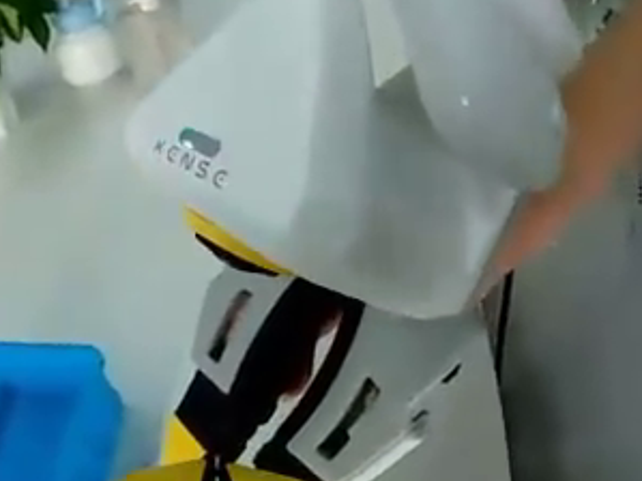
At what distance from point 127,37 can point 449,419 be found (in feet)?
1.77

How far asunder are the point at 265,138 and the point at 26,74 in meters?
0.96

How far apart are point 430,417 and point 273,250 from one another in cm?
21.9

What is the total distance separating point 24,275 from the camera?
33.8 centimetres

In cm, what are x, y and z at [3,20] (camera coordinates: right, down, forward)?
(-38.9, -29.1, 42.6)

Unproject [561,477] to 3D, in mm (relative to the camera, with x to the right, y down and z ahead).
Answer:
(147, 132, 211)

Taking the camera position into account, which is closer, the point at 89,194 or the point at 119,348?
the point at 119,348

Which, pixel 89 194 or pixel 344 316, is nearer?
pixel 344 316

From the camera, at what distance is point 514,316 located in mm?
294

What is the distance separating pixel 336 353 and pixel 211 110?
82 millimetres

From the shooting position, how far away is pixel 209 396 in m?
0.15

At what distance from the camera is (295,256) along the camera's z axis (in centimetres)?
6.5

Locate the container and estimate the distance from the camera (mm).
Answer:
(1,469), 211 mm

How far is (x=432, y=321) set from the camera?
0.12 m

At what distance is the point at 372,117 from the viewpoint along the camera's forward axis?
0.07m

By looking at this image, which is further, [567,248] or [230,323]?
[567,248]

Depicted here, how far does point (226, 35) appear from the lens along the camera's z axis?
2.78 inches

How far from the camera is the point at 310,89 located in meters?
0.06
